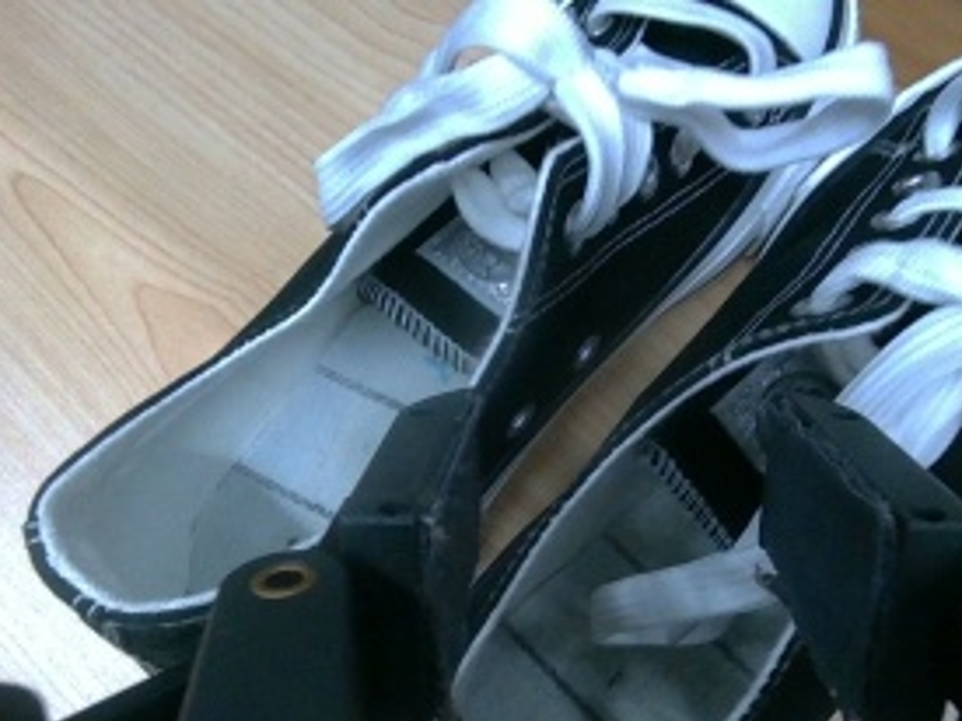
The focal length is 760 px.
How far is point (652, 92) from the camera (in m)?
0.140
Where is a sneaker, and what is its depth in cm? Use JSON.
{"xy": [571, 169], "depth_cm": 13.0}
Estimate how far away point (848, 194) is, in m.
0.168
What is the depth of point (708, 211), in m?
0.181
